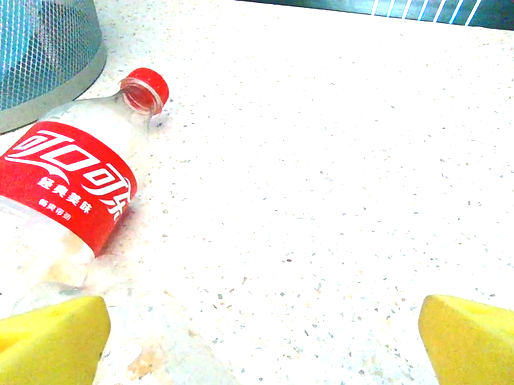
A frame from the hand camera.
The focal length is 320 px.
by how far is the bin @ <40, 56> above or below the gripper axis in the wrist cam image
6.3 cm up.
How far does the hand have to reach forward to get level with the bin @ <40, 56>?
17.6 cm.
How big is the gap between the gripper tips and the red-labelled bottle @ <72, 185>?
10.6 cm.
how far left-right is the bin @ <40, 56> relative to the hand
15.9 cm to the left.
